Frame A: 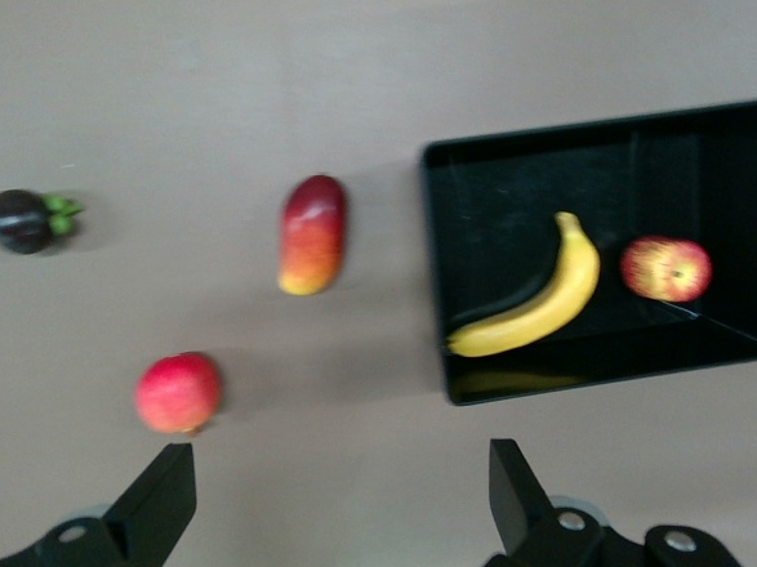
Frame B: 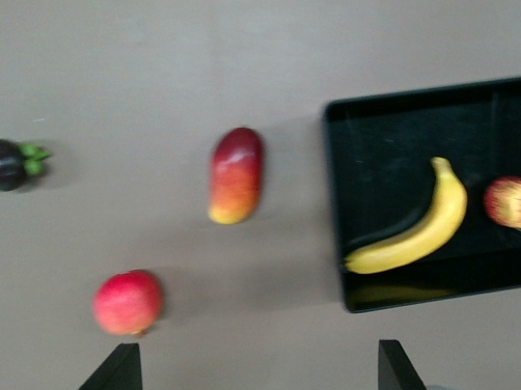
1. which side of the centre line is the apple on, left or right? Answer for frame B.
right
